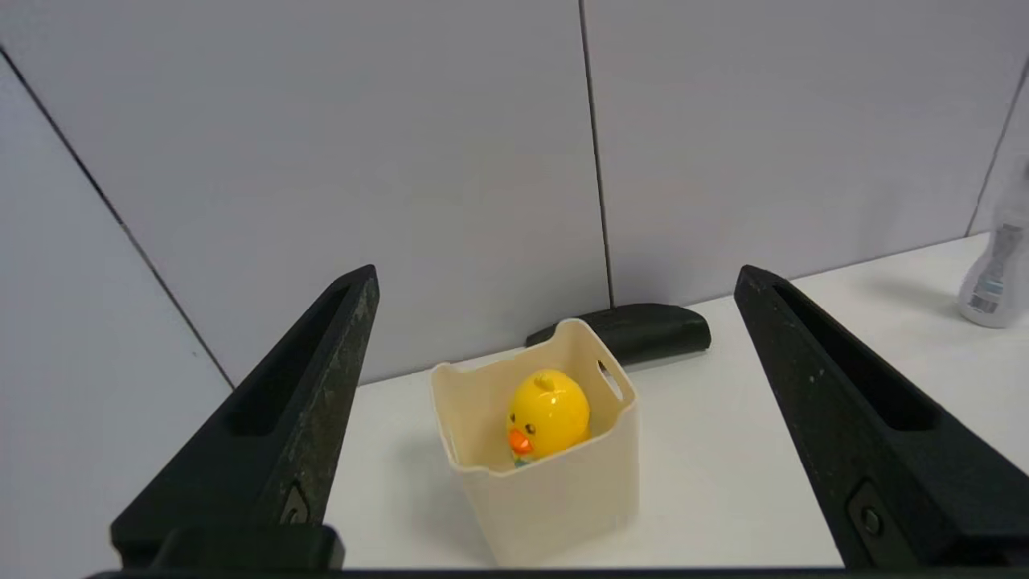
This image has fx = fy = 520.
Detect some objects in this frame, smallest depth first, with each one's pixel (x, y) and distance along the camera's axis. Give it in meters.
- white plastic bin: [527, 515], 0.315 m
- yellow rubber duck: [548, 414], 0.333 m
- white bottle: [992, 293], 0.444 m

